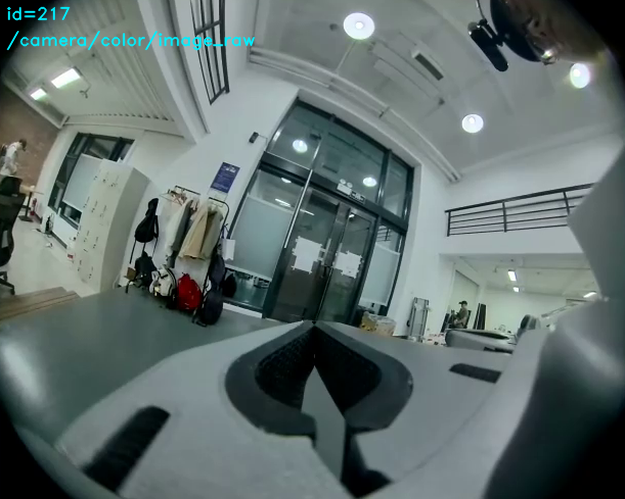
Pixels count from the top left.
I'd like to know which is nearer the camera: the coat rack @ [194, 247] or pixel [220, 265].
coat rack @ [194, 247]

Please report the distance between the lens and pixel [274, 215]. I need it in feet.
8.4

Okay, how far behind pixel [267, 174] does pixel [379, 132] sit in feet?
1.5

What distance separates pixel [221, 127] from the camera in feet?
6.5

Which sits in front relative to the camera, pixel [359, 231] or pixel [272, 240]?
pixel [272, 240]

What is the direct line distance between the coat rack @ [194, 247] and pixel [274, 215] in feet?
4.5

